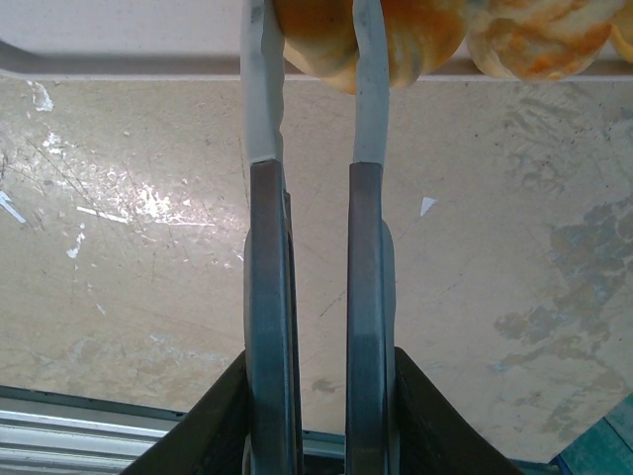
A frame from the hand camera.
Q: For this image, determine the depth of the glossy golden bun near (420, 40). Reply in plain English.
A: The depth is 12.8cm.
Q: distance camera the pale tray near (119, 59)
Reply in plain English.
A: Close to 17.7cm.
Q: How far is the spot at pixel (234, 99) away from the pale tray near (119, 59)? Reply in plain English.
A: Roughly 5.5cm.
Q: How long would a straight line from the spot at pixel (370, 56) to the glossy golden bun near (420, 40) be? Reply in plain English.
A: Straight line: 5.0cm.
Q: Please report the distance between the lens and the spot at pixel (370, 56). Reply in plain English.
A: Roughly 9.0cm from the viewpoint.
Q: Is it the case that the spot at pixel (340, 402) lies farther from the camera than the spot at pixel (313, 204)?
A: Yes.
